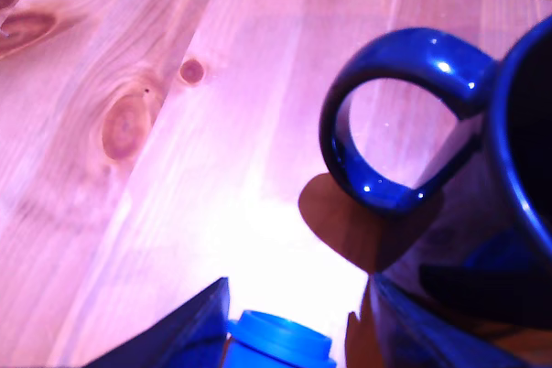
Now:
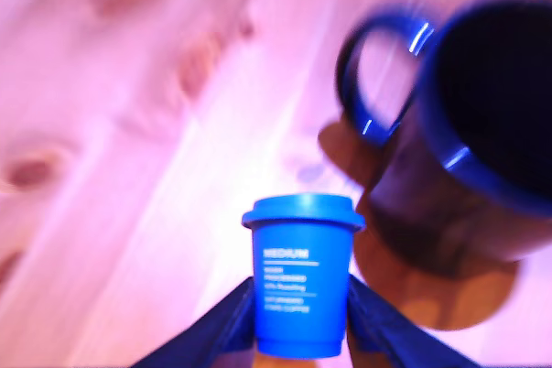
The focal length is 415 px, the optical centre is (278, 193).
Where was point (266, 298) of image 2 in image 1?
moved
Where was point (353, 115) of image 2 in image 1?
[348, 179]
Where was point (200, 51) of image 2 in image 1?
[129, 98]
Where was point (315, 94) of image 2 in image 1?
[288, 146]
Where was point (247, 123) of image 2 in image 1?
[202, 192]
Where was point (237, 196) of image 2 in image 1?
hidden
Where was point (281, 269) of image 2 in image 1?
moved
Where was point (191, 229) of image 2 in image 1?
hidden
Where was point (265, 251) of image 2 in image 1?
moved
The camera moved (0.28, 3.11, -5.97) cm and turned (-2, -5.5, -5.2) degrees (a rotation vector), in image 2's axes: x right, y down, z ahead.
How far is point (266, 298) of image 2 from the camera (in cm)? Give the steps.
Match in image 1: it moved, so can't triangulate
Estimated depth ≈ 10.5 cm
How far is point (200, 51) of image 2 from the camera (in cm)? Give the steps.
Match in image 1: (129, 98)
Lens distortion: small
Without the rotation = (129, 98) rotated by (2, 5.5, 5.2) degrees = (181, 74)
Parallax in y = 74 − 51 = 23 px
Pixels from centre = 74 − 193 = -119 px
Depth = (focal length × move down − pixels from centre × move ahead) ÷ parallax = (415 × 3.11 − (-119) × (-5.97)) ÷ 23 = (1290.65 − 710.43) ÷ 23 = 580.22 ÷ 23 = 25.2 cm
